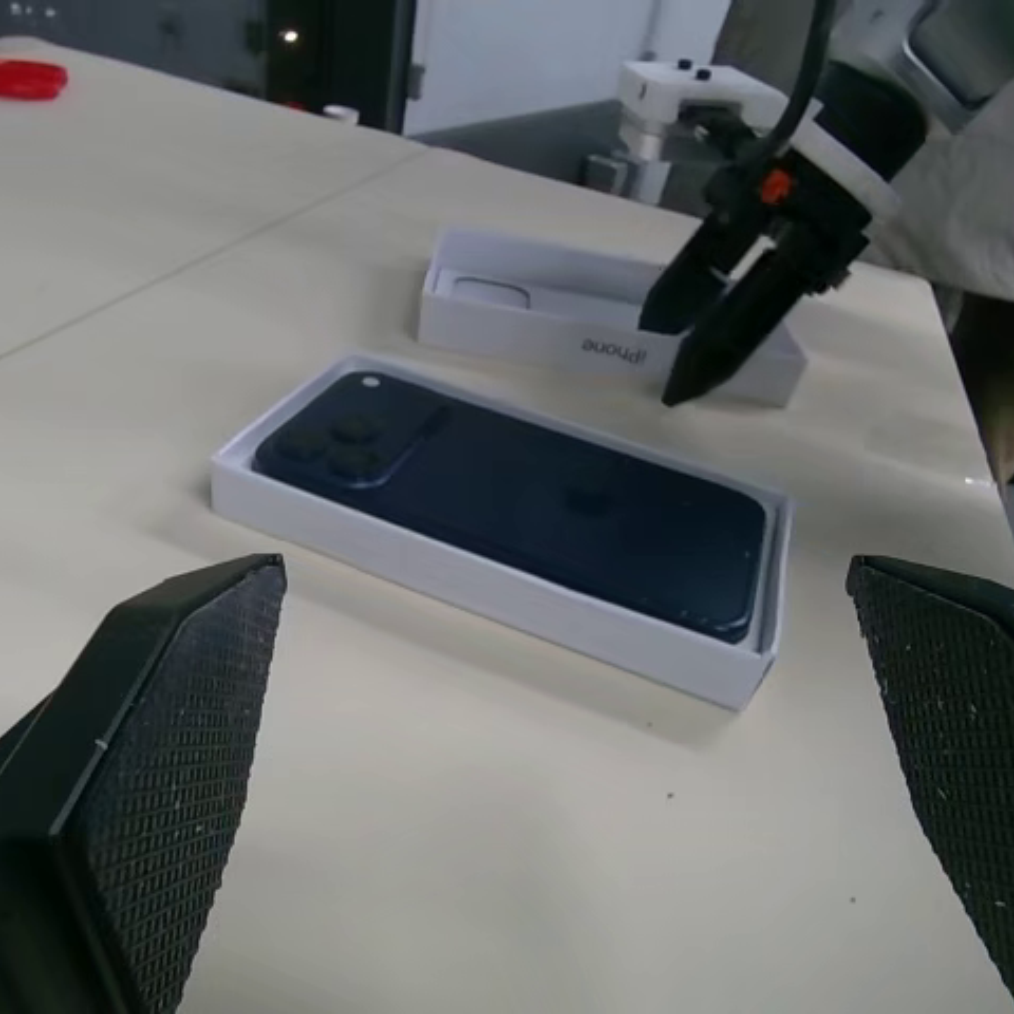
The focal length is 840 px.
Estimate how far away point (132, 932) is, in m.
0.063
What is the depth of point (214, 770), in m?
0.080
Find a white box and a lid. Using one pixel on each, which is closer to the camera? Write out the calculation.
White box: pixel (451, 586), depth ≈ 23.5 cm
Lid: pixel (554, 324), depth ≈ 37.0 cm
Comparison: 23.5 < 37.0
Closer to the camera: white box
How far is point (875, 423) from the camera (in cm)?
39.7
